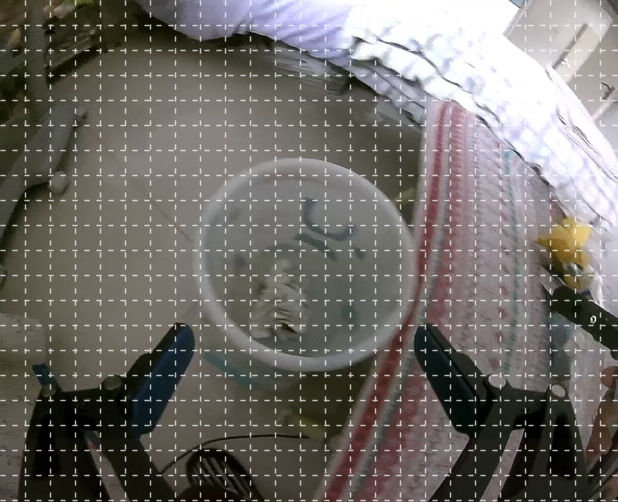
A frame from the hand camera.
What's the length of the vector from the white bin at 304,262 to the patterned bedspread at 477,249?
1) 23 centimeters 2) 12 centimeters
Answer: 1) 23 centimeters
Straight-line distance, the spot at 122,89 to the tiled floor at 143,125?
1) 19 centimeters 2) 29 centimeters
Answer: 2) 29 centimeters
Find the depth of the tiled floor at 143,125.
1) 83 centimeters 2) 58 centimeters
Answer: 2) 58 centimeters
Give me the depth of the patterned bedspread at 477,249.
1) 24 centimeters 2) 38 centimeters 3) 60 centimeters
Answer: 1) 24 centimeters
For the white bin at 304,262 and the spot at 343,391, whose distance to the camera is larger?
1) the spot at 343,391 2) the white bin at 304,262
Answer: 1) the spot at 343,391
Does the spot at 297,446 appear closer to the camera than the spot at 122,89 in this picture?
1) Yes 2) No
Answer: 1) Yes
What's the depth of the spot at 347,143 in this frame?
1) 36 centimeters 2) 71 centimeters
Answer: 2) 71 centimeters
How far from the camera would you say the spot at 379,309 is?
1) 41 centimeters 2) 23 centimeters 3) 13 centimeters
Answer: 2) 23 centimeters
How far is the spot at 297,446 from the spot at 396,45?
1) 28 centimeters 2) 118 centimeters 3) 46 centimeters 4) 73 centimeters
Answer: 4) 73 centimeters
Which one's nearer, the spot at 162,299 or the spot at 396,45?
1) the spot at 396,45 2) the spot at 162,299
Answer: 1) the spot at 396,45
